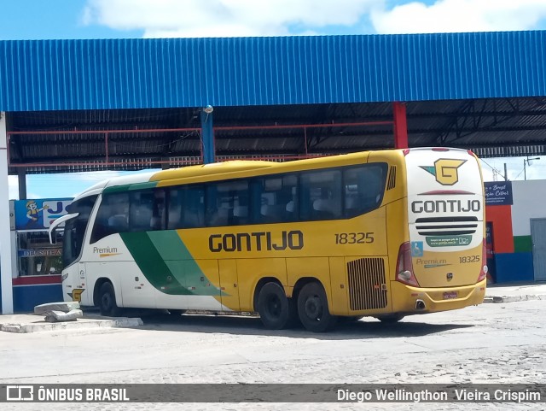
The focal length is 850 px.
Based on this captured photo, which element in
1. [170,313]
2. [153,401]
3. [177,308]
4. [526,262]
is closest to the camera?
[153,401]

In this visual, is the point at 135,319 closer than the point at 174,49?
Yes

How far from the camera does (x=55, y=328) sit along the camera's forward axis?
1803 cm

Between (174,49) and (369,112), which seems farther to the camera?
(369,112)

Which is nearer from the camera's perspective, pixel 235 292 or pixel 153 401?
pixel 153 401

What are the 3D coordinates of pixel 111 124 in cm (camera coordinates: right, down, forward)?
(-552, -277, 2906)

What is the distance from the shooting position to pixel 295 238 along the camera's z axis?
1639 centimetres

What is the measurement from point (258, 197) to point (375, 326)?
351 cm

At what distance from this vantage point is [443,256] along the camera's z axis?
15.1 m

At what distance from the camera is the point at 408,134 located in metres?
34.0

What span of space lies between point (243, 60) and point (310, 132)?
8509 mm

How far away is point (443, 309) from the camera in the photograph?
49.6 ft

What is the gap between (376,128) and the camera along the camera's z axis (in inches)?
1316

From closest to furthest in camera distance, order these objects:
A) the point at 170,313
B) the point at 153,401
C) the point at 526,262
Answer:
1. the point at 153,401
2. the point at 170,313
3. the point at 526,262

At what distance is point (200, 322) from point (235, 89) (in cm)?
807

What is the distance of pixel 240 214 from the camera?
57.1 feet

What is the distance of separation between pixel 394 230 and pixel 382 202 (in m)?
0.53

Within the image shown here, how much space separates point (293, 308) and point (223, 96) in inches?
396

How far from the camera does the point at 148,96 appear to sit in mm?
24719

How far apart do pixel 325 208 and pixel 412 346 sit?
11.9ft

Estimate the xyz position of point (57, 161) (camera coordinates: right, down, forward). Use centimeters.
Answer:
(-848, -175, 3347)

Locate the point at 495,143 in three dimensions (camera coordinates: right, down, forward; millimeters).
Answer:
(9650, -2667, 36938)

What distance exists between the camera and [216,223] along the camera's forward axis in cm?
1792
